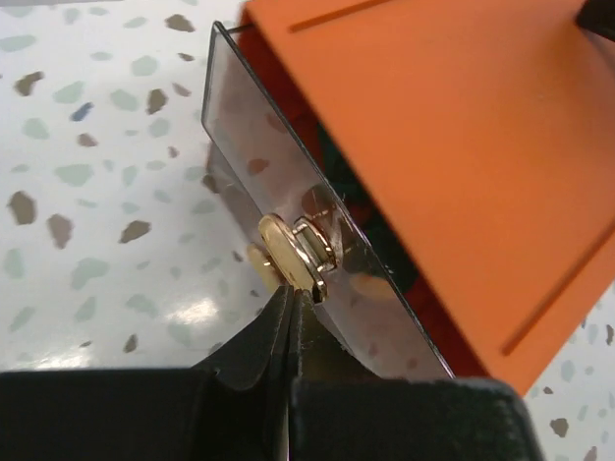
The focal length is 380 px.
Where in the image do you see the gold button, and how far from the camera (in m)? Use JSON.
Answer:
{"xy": [288, 254], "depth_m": 0.141}

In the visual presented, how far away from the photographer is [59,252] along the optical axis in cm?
22.2

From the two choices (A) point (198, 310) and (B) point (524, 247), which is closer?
(B) point (524, 247)

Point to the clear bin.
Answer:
[251, 142]

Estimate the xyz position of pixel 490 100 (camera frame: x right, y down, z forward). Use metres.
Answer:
(0.077, -0.055, 0.159)

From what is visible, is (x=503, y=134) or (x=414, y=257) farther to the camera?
(x=503, y=134)

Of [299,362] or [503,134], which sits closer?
[299,362]

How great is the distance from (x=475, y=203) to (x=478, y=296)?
0.113ft

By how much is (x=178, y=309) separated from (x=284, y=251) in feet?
0.405

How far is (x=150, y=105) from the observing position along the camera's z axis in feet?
0.862

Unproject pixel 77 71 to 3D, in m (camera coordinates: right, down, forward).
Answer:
(-0.151, -0.104, 0.252)

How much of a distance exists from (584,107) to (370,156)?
0.130 m

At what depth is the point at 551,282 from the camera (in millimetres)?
143

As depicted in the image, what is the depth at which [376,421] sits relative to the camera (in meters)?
0.030

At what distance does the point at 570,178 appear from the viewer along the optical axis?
16.4 centimetres

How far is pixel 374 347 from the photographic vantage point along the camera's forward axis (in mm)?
163

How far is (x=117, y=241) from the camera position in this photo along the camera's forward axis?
234 mm

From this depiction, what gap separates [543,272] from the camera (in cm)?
14.3

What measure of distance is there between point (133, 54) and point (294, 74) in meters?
0.197
